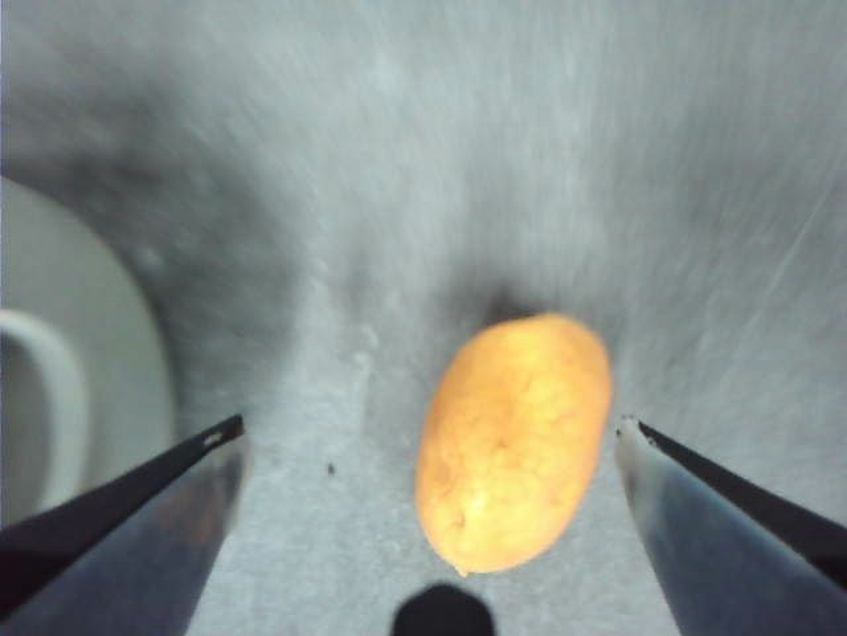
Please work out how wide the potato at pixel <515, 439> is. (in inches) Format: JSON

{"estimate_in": 2.3}

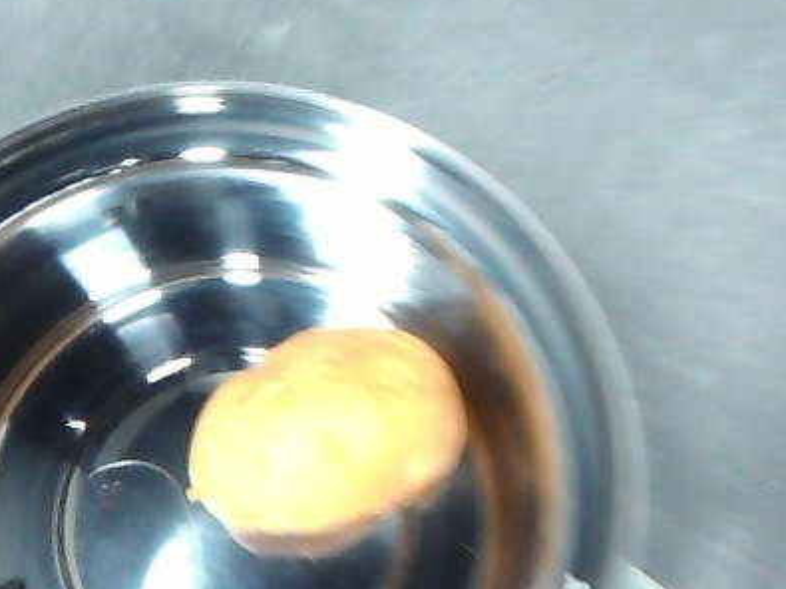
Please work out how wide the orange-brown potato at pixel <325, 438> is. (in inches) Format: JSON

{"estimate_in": 3.5}

